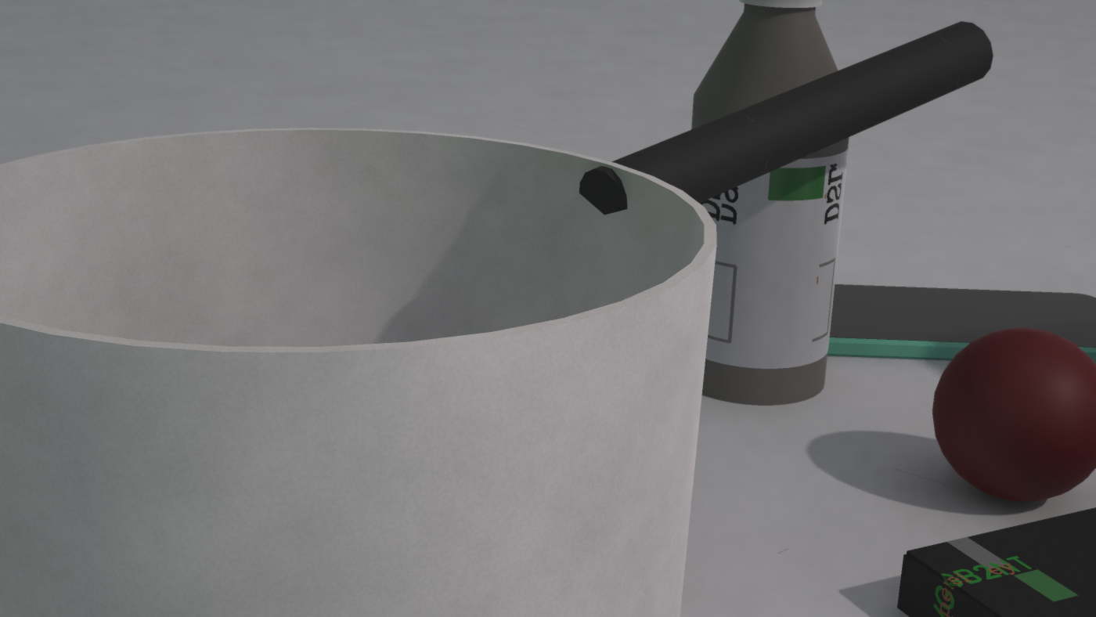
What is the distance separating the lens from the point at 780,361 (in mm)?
550

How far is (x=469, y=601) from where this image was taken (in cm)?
30.0

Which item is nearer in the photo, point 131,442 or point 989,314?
point 131,442

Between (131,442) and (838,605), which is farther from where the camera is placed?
(838,605)

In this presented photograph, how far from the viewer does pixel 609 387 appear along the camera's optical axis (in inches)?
12.04

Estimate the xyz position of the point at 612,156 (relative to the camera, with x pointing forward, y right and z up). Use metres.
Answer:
(0.947, 0.042, 0.098)

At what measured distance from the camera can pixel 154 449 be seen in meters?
0.28

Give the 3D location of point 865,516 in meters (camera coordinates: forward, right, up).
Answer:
(0.470, 0.102, -0.067)

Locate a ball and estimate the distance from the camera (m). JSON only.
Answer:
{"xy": [1018, 414], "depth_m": 0.454}

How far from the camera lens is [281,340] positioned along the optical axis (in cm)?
47.3

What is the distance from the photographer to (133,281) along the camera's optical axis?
0.44 meters

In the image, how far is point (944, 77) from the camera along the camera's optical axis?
49.6 centimetres

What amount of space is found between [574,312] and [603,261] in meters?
0.02

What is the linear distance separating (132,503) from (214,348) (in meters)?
0.04

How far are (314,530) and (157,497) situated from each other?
0.101 ft

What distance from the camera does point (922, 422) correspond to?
1.787 feet

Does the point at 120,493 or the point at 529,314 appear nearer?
the point at 120,493

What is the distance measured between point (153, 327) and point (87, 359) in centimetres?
17.9
